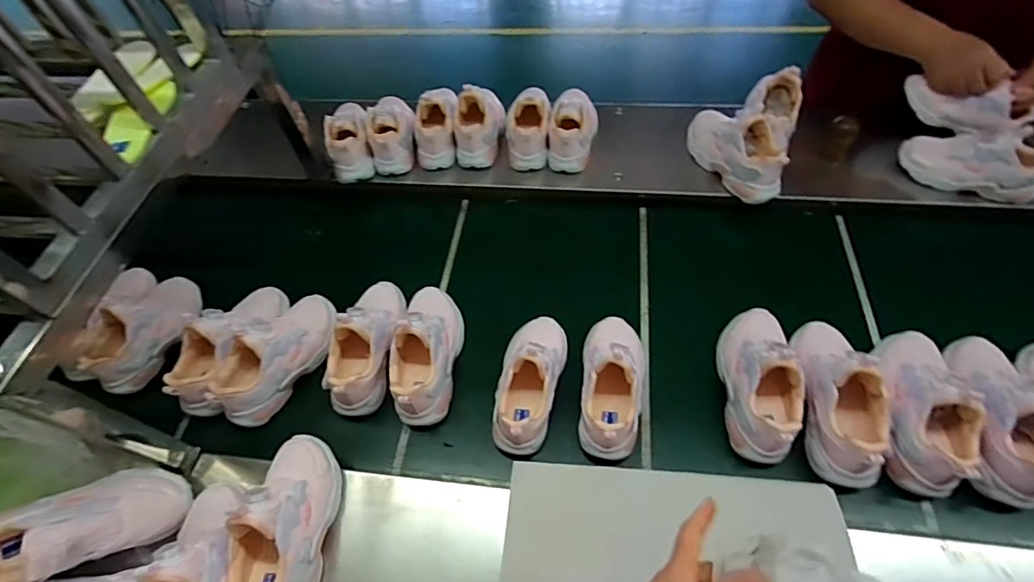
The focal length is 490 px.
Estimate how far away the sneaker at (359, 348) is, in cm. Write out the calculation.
Edges: (378, 282), (346, 416)
Real span across the view ≈ 19.1 cm
Span in the image = √((378 - 346)² + (416 - 282)²) = 138 px
Distance from the camera = focal length × real span / span in the image = 490 × 19.1 / 138 = 67.8 cm
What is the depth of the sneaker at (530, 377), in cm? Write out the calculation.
Edges: (547, 316), (507, 453)
Real span across the view ≈ 18.9 cm
Span in the image = √((547 - 507)² + (453 - 316)²) = 143 px
Distance from the camera = focal length × real span / span in the image = 490 × 18.9 / 143 = 64.8 cm
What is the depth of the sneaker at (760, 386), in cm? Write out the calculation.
Edges: (751, 308), (776, 463)
Real span across the view ≈ 19.8 cm
Span in the image = √((776 - 751)² + (463 - 308)²) = 157 px
Distance from the camera = focal length × real span / span in the image = 490 × 19.8 / 157 = 61.8 cm
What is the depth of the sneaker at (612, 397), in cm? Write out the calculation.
Edges: (616, 316), (608, 461)
Real span across the view ≈ 18.7 cm
Span in the image = √((616 - 608)² + (461 - 316)²) = 145 px
Distance from the camera = focal length × real span / span in the image = 490 × 18.7 / 145 = 63.2 cm
